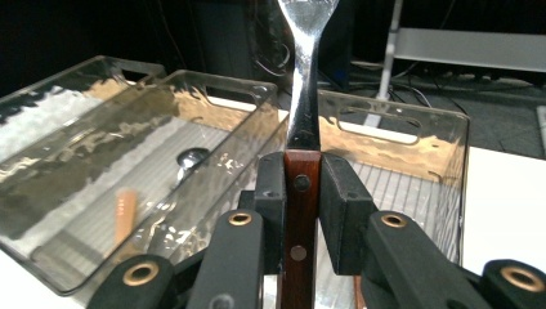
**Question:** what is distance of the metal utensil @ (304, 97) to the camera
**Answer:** Looks like 92 millimeters.

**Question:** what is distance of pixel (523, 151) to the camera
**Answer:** Looks like 1198 millimeters.

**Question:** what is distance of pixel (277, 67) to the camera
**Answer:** Looks like 1577 millimeters.

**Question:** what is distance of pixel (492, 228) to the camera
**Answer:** Looks like 252 millimeters.

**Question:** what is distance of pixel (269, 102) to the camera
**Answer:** Looks like 314 millimeters.

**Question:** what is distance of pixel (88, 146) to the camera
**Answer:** Looks like 322 millimeters.

